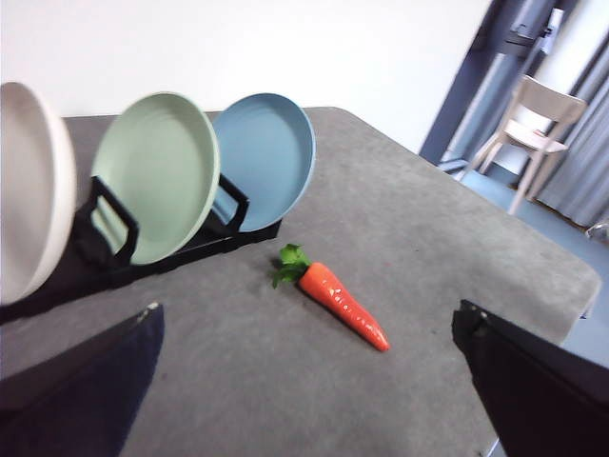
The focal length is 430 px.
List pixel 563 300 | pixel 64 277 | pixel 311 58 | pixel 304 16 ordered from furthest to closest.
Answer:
1. pixel 311 58
2. pixel 304 16
3. pixel 563 300
4. pixel 64 277

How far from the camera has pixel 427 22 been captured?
1321 mm

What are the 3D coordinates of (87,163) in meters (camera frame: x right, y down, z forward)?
(-0.338, -0.099, 0.654)

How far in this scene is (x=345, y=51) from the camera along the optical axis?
1151 millimetres

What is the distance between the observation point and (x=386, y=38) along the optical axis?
123.5cm

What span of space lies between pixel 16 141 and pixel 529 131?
3274 mm

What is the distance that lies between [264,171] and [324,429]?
0.348 m

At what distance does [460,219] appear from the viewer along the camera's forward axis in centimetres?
88.9

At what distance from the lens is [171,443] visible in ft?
1.204

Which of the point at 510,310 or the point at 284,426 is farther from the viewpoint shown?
the point at 510,310

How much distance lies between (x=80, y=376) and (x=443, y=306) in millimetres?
607

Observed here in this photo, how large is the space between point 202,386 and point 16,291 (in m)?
0.185

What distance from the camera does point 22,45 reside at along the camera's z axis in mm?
632

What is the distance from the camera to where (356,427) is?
43.2cm

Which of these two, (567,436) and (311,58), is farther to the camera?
(311,58)

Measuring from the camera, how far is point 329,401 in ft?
1.465

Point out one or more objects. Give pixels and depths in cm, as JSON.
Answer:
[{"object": "green plate", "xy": [157, 174], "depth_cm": 52.6}, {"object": "plate rack", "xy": [171, 256], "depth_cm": 52.3}, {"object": "chair", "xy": [528, 138], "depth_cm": 299.3}]

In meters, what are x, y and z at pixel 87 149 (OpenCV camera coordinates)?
(-0.352, -0.124, 0.681)
